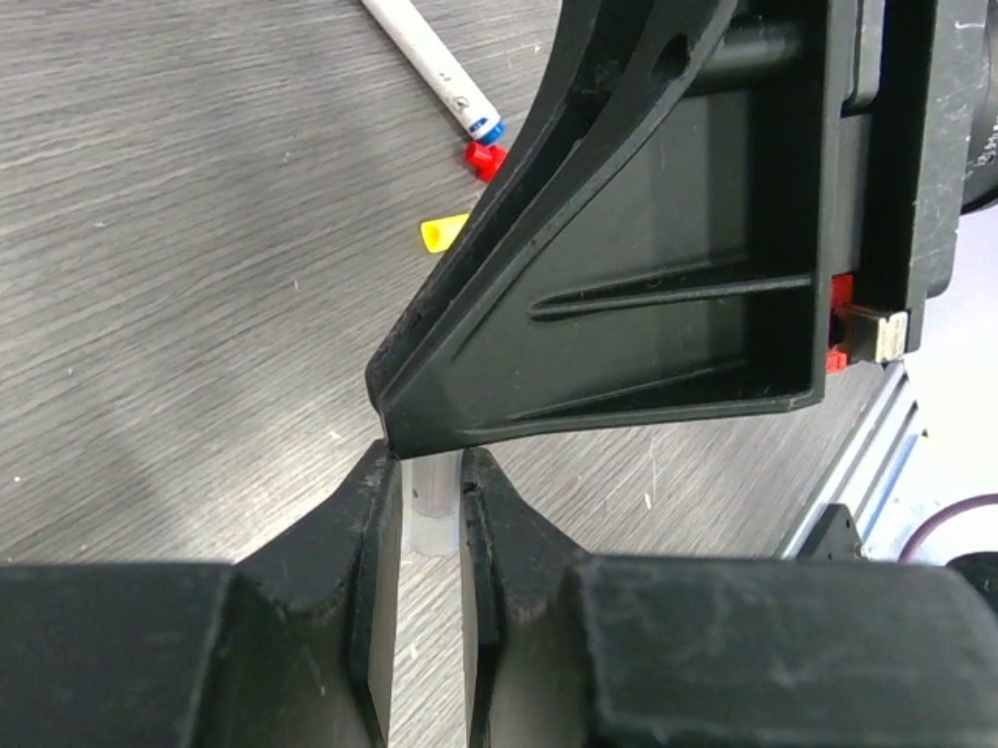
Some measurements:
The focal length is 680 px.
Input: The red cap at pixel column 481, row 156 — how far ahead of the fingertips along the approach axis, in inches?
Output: about 7.2 in
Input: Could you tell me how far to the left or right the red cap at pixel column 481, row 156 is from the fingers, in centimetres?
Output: 2.1 cm right
